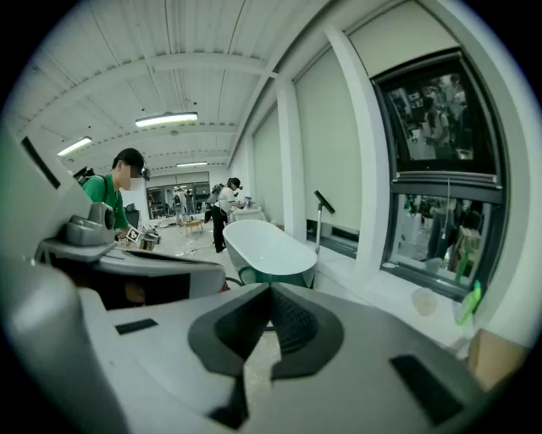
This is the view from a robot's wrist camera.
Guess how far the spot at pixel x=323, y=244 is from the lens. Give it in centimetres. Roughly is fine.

Roughly 143 cm.

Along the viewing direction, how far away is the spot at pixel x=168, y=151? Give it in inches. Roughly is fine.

I'd estimate 130 in.

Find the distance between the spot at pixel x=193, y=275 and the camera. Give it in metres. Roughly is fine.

Roughly 0.08 m.

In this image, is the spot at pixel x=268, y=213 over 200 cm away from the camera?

yes

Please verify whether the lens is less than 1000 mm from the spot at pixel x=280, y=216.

no

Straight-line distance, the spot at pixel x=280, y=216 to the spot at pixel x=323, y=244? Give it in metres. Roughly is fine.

roughly 0.86 m

